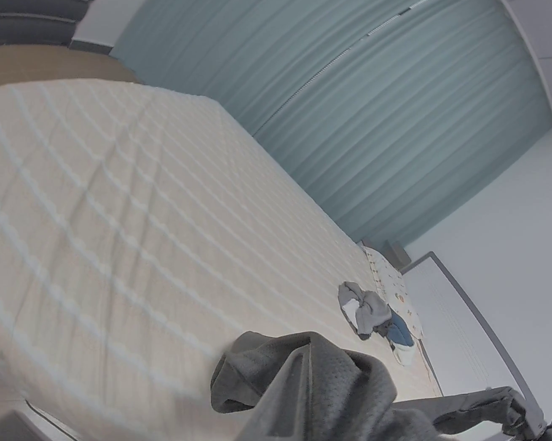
Prompt: Compute the depth of the surface at (472, 246) in camera coordinates. In centimetres, please. Roughly is fine. Say it as you would aloud.
Response: One hundred twenty-five centimetres.

Prompt: Estimate how far from the lens the surface at (475, 272) is. In centimetres, please. Roughly is fine. Say it as you would aloud.
Response: One hundred ten centimetres.

Prompt: What is the depth value of the surface at (323, 170)? In centimetres, please. Roughly is fine. Say it as you would aloud.
Response: One hundred seventy-two centimetres.

Prompt: The surface at (393, 143) and the surface at (470, 316): which one is nearer to the camera?
Response: The surface at (470, 316).

